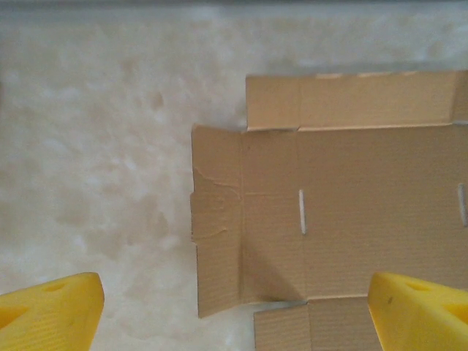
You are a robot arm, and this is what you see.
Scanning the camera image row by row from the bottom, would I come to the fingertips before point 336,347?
No.

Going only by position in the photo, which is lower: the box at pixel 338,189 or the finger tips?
The finger tips.

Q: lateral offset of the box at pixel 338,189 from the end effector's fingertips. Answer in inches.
Right 3.7 in.

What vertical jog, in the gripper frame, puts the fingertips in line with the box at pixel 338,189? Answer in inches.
Down 1.9 in.

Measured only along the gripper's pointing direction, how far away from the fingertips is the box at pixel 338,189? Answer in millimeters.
159 mm.

